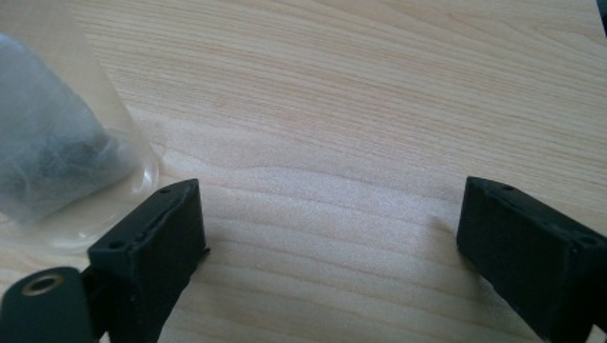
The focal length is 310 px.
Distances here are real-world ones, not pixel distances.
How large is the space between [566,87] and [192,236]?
0.523 ft

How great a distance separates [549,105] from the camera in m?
0.13

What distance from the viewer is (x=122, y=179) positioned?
10.9 cm

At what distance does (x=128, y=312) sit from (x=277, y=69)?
0.11 metres

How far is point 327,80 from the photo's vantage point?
13.5 centimetres

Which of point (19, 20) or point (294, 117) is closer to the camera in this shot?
point (294, 117)

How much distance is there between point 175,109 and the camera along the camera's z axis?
128 millimetres

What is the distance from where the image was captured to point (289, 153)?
117 millimetres

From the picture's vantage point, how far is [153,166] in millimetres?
113

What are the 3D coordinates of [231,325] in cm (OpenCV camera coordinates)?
(-2.1, 4.4, 8.9)

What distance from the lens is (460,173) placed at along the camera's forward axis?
11.3cm

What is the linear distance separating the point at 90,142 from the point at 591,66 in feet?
0.66

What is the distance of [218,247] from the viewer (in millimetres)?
100

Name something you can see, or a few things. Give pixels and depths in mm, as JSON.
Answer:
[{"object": "teabag", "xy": [43, 156], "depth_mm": 87}]

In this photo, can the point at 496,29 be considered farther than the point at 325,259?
Yes

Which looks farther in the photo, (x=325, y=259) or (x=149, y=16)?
(x=149, y=16)

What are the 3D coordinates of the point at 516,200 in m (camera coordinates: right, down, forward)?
(0.049, 0.007, 0.071)

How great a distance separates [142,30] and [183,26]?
0.02 metres
